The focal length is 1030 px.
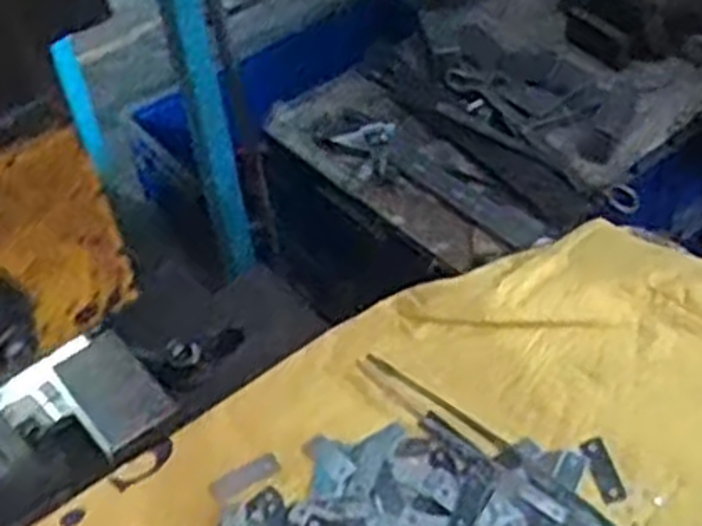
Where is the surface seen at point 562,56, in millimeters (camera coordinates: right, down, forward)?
(209, -205, 1008)

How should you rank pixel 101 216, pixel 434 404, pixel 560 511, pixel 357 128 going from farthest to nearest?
pixel 357 128
pixel 434 404
pixel 560 511
pixel 101 216

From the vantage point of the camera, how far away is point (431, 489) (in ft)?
1.607

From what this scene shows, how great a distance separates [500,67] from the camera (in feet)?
3.318

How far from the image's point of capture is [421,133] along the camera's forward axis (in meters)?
0.981

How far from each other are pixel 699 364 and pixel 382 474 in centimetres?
17.3

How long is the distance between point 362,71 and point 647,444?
61.6 cm

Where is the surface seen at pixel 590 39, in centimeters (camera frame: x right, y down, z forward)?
(24.0, -22.4, 101.8)

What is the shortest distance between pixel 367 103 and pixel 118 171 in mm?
442

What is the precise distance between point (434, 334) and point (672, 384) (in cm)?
12.6

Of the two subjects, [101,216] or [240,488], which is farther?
[240,488]

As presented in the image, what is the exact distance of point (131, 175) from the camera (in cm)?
131.9

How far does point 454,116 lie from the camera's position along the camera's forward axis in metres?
0.982

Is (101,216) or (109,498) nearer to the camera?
(101,216)

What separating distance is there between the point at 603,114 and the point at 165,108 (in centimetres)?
55.5

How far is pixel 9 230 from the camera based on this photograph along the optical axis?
0.345 meters

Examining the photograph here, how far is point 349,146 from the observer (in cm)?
97.5

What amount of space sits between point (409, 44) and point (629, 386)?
622 mm

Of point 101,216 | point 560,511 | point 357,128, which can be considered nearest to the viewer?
point 101,216

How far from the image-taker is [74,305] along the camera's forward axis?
380mm

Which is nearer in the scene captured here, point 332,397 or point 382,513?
point 382,513

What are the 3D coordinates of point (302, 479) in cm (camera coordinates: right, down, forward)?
(-2.4, 10.6, 50.3)

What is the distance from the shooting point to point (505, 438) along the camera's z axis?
507 millimetres
